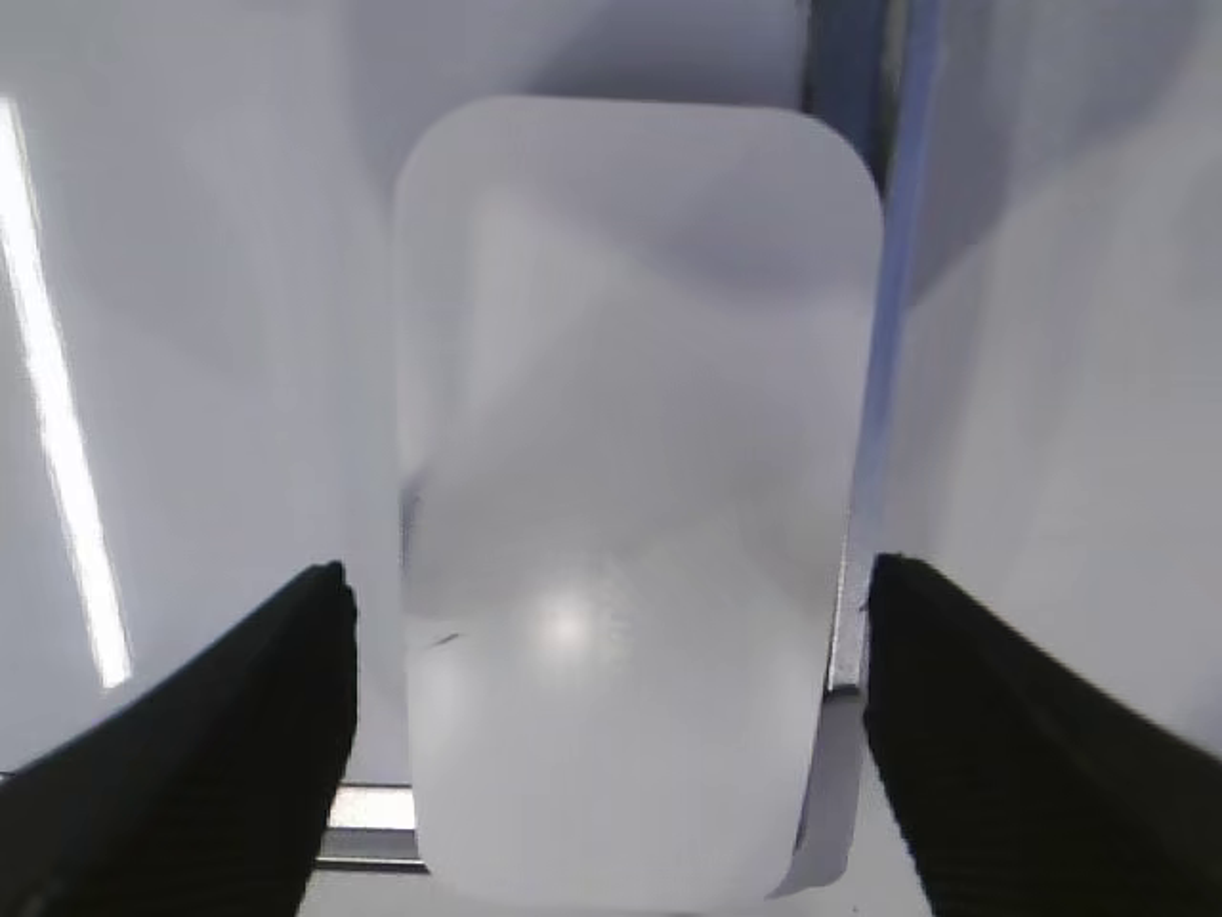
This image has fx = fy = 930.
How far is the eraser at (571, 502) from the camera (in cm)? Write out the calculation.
Physical size ~ 6.1 cm
Edge pixels: (404, 494), (847, 516)
Size in the image = sqrt((847 - 404)**2 + (516 - 494)**2) = 444 px
Depth = focal length * physical size / size in the image = 930 * 6.1 / 444 = 12.8 cm
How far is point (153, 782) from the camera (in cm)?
7.3
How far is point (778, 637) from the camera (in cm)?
13.4
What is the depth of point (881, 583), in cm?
11.2
